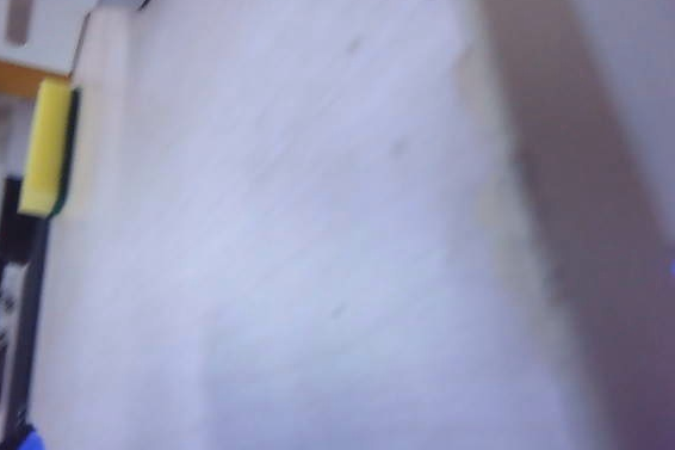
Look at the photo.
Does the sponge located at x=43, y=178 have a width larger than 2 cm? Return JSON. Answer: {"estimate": true}
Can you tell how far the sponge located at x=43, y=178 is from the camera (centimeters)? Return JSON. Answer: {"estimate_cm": 44.9}
